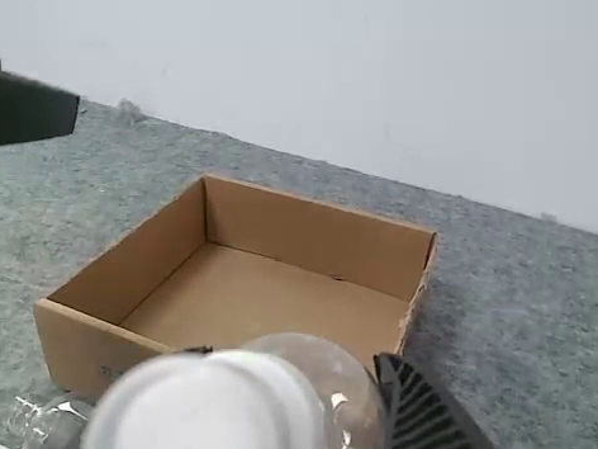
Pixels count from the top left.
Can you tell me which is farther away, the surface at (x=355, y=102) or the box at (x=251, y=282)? The surface at (x=355, y=102).
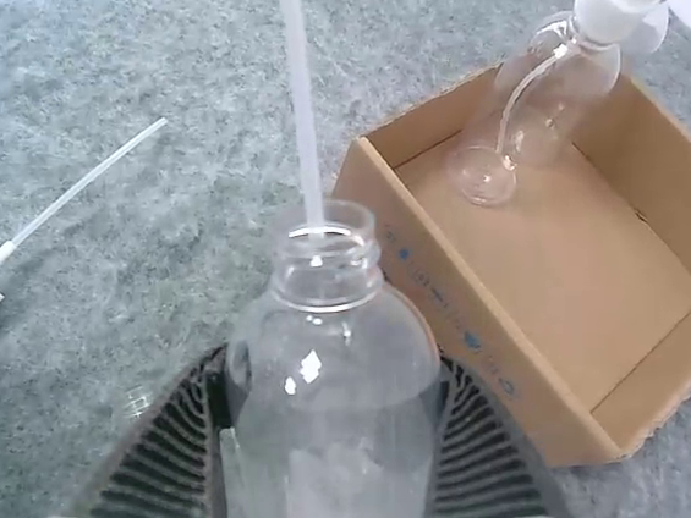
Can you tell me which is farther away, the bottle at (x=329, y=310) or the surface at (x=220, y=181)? The surface at (x=220, y=181).
